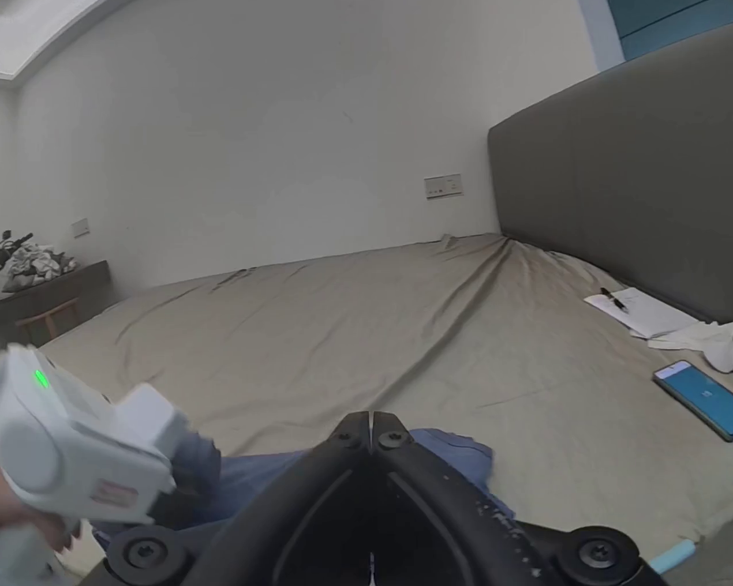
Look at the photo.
Let me know the depth of the spot at pixel (329, 329). Report lengths in millimetres.
It's roughly 731 millimeters from the lens.
Roughly how far is the spot at pixel (552, 49) from the spot at pixel (343, 21) in the actual scene (millimetres)?
Roughly 1072 millimeters.
Which is at a greater distance from the camera, the spot at pixel (621, 151) or the spot at pixel (489, 27)?
The spot at pixel (489, 27) is more distant.
Compare the spot at pixel (624, 364) with the spot at pixel (313, 156): which one is closer to the camera?
The spot at pixel (624, 364), I think.
Give me the range from the camera to the spot at pixel (343, 21). Report lengths in millimetres.
About 1204 millimeters from the camera.
Report the depth value at the spot at pixel (552, 49). Report lengths in millimetres.
It's 1177 millimeters away.
How far is the spot at pixel (489, 27) located from the spot at pixel (621, 151) (millimetres)?
About 1200 millimeters.
